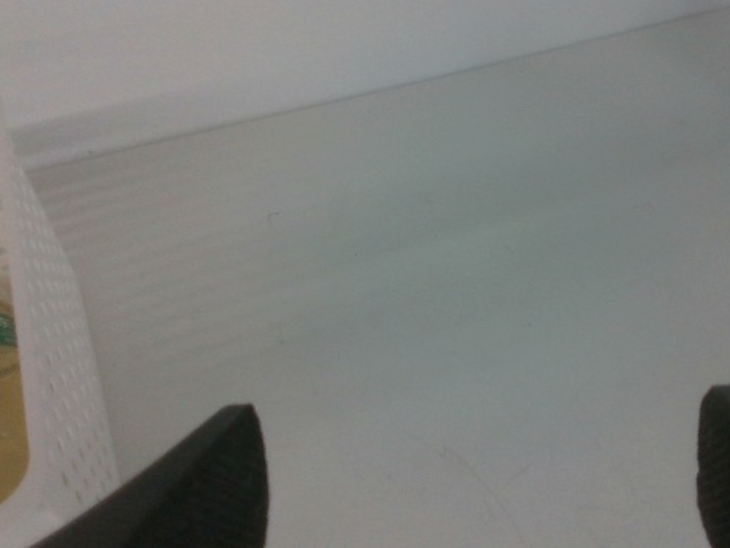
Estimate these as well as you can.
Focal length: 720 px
* **the white dustbin seen at (30,342) forward separation from the gripper tips along the gripper's axis (inches):** 6.4
* **the white dustbin seen at (30,342) left-right relation to gripper:** left
